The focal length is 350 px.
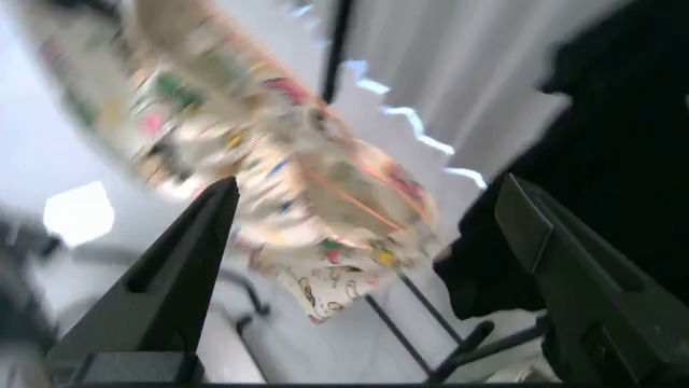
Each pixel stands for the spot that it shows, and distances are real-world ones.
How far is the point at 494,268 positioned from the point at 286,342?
2.078ft

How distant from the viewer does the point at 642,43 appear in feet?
1.463

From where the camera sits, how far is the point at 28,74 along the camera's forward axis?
4.340ft

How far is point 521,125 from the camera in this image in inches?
47.64

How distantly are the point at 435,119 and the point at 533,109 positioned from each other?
16.90 inches

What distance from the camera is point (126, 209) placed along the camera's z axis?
1.116 m

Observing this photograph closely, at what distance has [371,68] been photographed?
1.658 metres

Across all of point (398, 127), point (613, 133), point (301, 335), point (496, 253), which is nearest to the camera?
point (613, 133)

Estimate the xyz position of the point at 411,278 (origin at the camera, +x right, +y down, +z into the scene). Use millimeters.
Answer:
(229, 288, 1184)

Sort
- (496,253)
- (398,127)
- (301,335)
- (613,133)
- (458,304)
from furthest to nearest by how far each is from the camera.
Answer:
1. (398,127)
2. (301,335)
3. (458,304)
4. (496,253)
5. (613,133)

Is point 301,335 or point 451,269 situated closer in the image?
point 451,269

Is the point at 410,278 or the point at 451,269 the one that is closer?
the point at 451,269

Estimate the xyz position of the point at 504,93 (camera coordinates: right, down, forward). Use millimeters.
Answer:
(552, -346, 1203)

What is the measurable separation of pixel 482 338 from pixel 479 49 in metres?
0.958

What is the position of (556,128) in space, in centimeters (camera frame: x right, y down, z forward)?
(35.4, -10.8, 58.1)

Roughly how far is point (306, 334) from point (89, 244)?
0.701 meters

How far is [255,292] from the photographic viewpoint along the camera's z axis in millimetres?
1066

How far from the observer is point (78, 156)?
1178 mm

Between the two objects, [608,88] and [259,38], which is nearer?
[608,88]

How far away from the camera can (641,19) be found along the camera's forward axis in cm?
45.8

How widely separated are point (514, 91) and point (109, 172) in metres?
1.393

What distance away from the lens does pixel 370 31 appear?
1.555m

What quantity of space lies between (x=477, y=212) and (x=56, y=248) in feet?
3.795
